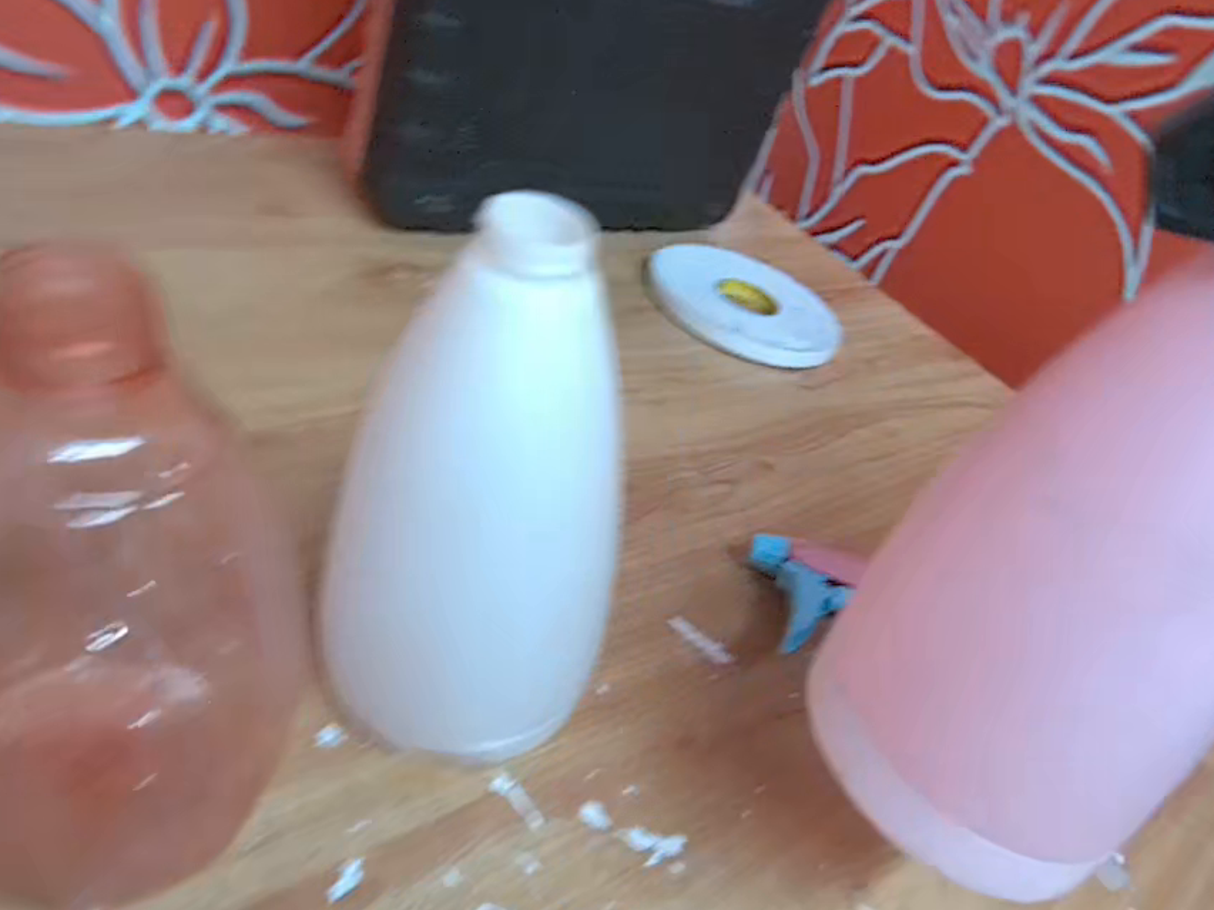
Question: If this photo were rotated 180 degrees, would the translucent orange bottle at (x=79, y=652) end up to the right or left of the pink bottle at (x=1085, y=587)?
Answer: Right

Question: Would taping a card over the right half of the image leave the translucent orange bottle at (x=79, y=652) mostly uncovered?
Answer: Yes

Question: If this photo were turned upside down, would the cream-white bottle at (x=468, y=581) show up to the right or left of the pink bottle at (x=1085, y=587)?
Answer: Right

